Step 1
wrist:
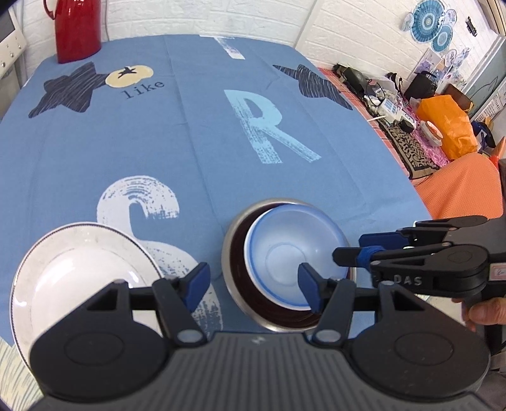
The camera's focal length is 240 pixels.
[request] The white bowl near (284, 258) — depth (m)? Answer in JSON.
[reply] {"value_m": 0.262}
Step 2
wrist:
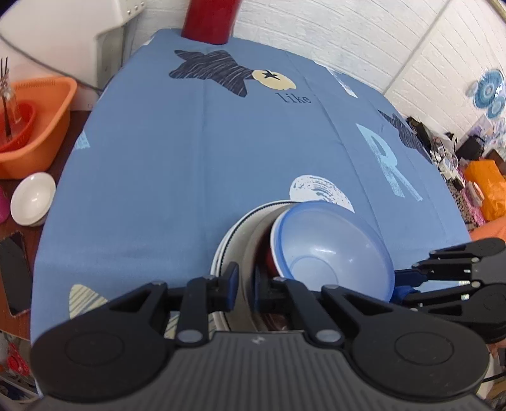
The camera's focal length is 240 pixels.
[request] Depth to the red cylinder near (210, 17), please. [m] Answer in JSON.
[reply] {"value_m": 0.445}
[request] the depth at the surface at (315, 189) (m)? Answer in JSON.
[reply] {"value_m": 0.321}
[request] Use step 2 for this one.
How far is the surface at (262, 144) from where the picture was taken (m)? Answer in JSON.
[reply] {"value_m": 0.333}
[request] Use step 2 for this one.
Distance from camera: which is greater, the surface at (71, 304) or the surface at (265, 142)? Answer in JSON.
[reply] {"value": "surface at (265, 142)"}
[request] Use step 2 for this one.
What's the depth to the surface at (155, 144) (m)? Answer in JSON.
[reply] {"value_m": 0.265}
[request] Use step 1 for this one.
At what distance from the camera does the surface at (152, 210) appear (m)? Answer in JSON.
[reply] {"value_m": 0.259}
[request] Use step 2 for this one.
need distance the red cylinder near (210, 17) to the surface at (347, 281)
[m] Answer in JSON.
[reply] {"value_m": 0.646}
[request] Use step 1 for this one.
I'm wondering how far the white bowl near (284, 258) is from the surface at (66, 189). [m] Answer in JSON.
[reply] {"value_m": 0.296}
